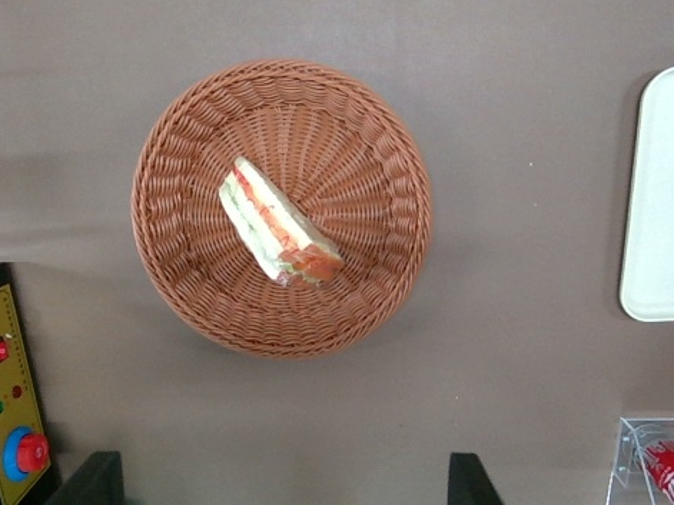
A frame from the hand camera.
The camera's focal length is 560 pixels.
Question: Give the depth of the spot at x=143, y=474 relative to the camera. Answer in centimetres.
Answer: The camera is 67.2 cm from the spot at x=143, y=474.

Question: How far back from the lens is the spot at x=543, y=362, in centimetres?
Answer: 63.5 cm or so.

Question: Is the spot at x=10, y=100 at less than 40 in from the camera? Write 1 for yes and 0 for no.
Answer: 1

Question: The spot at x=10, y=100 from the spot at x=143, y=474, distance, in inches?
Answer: About 17.9 in apart.

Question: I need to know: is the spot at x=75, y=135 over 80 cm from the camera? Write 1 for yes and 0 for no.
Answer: 0

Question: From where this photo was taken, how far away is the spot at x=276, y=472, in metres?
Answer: Close to 0.670 m.

